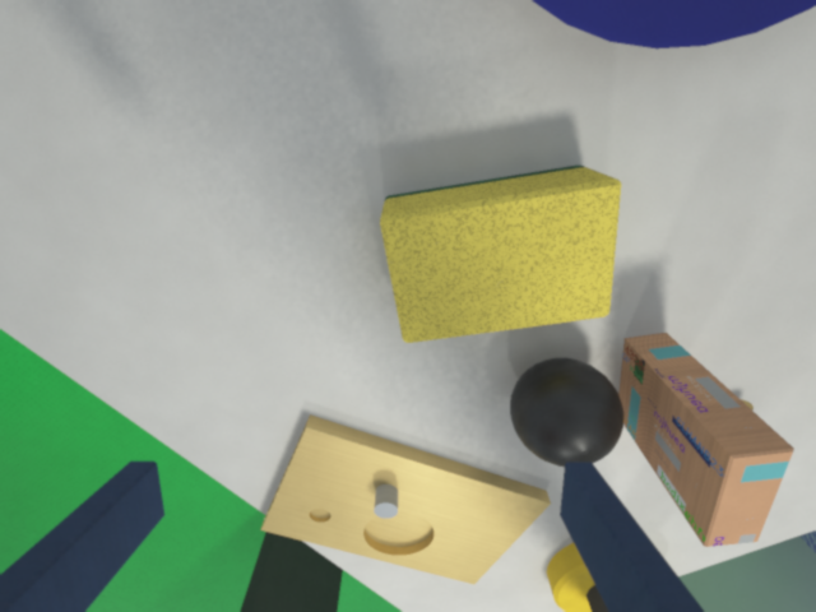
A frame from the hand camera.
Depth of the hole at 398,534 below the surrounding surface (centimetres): 0.7
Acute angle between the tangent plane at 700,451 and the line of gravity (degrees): 0
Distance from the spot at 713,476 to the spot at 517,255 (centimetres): 12.2
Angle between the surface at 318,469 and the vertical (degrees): 90
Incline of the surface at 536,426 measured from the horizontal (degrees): 51
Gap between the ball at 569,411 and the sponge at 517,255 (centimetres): 3.2
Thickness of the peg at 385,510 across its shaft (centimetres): 1.6
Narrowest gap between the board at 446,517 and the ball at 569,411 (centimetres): 6.0
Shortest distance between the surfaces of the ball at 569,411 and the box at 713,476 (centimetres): 1.5
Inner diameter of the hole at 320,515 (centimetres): 1.5
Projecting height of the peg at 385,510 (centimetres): 1.4
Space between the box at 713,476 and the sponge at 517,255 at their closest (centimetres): 4.8
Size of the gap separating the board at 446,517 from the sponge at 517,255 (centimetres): 9.6
